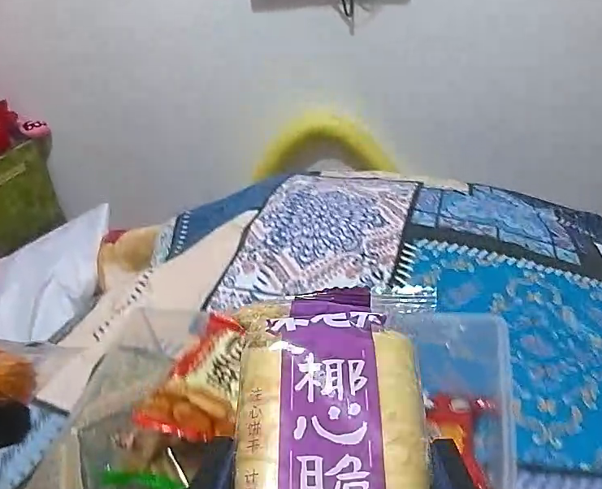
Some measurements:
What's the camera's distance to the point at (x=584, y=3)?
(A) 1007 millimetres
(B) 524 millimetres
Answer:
(A)
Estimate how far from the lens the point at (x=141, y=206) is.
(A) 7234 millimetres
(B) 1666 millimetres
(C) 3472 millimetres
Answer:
(B)
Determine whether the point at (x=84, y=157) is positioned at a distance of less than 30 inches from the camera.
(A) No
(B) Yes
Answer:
(A)
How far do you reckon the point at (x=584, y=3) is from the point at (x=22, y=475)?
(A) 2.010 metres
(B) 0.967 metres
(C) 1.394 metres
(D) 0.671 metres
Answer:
(C)
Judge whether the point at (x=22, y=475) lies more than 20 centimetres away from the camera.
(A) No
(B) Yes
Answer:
(B)
